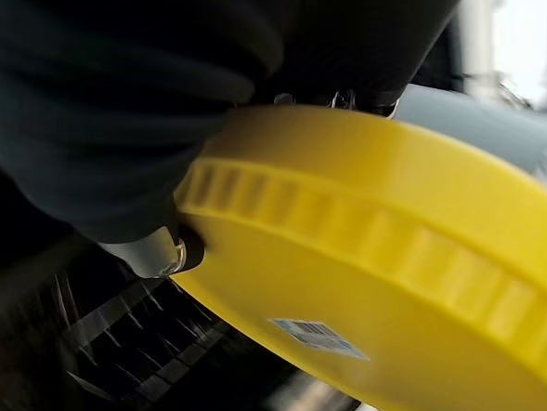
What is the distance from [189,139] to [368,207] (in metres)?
0.042

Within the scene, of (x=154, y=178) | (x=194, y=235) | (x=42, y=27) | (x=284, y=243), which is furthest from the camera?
(x=194, y=235)

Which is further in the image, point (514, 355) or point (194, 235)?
point (194, 235)

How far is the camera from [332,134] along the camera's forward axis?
3.00 inches

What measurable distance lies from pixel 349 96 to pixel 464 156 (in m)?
0.039

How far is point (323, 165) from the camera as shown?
2.86 inches

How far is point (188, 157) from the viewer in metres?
0.063

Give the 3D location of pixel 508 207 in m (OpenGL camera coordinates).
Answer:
(0.050, -0.001, -0.063)

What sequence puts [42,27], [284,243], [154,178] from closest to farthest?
[42,27]
[154,178]
[284,243]

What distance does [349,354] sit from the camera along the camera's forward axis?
139 mm

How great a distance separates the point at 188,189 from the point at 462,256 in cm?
7.6

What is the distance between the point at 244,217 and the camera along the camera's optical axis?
0.269 feet

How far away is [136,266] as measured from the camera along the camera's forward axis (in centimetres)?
9.5

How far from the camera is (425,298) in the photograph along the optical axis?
65 millimetres

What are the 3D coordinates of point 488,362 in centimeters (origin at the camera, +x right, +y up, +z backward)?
(5.7, -4.1, -7.6)

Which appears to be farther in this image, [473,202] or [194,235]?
[194,235]

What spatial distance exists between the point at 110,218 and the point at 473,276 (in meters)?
0.083

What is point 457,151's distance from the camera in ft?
0.225

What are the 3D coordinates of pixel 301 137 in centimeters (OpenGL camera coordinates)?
(0.7, 1.8, -7.8)

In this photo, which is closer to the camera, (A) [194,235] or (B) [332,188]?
(B) [332,188]

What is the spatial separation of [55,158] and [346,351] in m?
0.138

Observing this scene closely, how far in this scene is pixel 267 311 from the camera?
6.13 inches

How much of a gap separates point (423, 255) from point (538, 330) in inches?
1.10
